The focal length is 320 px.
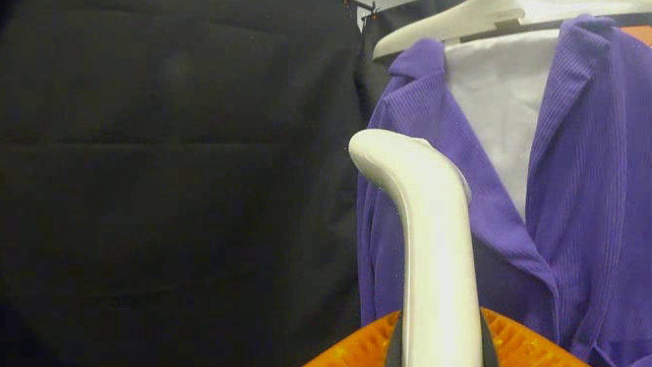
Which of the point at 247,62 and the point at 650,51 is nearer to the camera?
the point at 650,51

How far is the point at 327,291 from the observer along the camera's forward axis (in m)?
0.868

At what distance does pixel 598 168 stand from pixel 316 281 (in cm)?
79.4

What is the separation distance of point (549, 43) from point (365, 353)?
1.053ft

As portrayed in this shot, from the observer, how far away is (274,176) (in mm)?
872

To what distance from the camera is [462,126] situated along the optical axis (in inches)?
10.92

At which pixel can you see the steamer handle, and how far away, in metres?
(440, 278), 0.113 metres

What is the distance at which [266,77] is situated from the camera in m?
0.911

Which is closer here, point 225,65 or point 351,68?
point 225,65

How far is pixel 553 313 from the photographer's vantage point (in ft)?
0.633

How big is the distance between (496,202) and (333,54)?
1.061 m

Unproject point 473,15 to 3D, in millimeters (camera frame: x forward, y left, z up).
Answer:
(307, -158, 234)

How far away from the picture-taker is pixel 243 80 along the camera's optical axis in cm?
85.9

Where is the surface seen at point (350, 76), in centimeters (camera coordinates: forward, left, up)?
(116.0, -7.2, 46.0)

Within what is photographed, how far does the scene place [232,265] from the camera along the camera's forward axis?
77.5cm

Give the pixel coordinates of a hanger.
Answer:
(518, 8)

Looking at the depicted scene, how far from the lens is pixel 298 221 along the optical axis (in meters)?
0.889

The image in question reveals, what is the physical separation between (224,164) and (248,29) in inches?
19.26

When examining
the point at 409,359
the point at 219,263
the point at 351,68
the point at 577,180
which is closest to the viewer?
the point at 409,359
